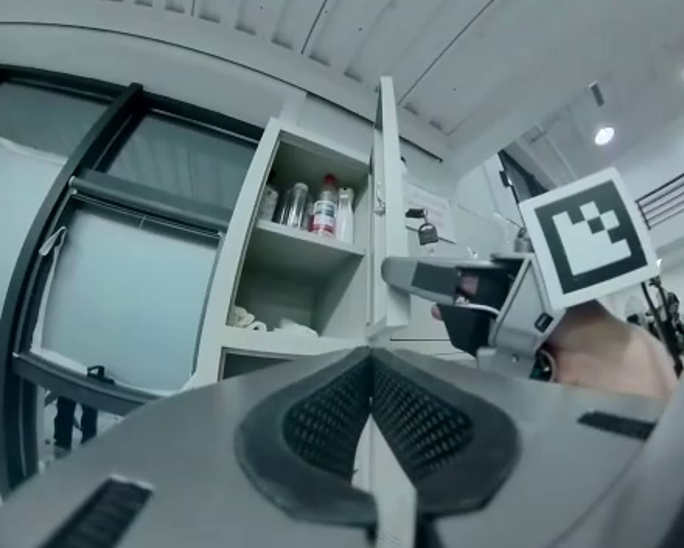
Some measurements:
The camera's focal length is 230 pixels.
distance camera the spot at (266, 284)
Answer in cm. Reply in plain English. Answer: The camera is separated from the spot at (266, 284) by 75.8 centimeters.
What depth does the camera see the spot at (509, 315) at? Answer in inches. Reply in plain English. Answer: The range from the camera to the spot at (509, 315) is 4.5 inches.
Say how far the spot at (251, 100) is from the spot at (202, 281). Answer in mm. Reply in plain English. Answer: The distance from the spot at (251, 100) to the spot at (202, 281) is 1018 millimeters.
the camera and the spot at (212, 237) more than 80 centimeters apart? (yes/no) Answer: Yes.
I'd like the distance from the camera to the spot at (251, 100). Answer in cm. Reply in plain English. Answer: Seen from the camera, the spot at (251, 100) lies at a depth of 109.1 centimeters.
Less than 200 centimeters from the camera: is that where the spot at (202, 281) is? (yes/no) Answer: Yes.
